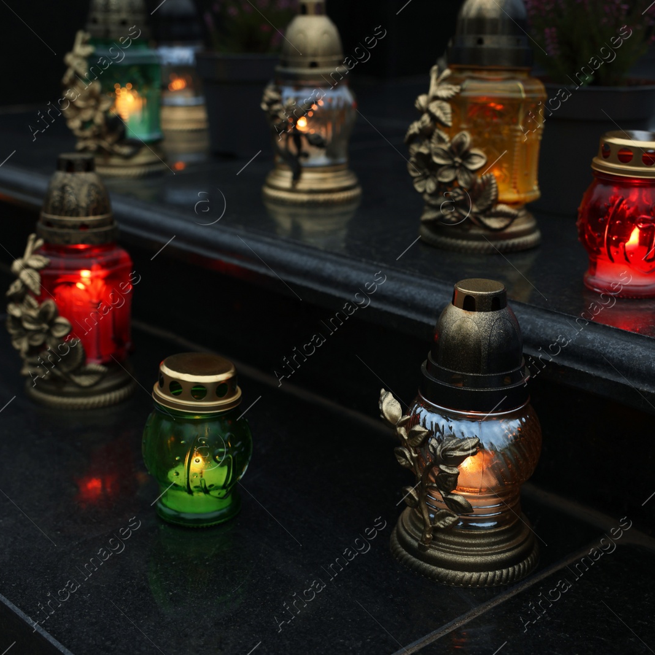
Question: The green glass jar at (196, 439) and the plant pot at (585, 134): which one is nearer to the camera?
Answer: green glass jar

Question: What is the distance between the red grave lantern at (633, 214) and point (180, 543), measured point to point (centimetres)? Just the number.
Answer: 40.0

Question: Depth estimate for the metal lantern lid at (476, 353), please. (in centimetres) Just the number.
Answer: 97.7

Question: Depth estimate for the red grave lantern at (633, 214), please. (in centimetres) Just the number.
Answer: 110.8

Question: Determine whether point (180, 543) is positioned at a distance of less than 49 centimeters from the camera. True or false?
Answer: false

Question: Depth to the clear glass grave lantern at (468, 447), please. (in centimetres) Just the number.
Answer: 98.0

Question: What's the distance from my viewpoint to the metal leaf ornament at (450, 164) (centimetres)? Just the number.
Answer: 121.5

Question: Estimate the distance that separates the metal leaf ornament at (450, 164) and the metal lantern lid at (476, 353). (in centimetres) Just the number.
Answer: 28.0

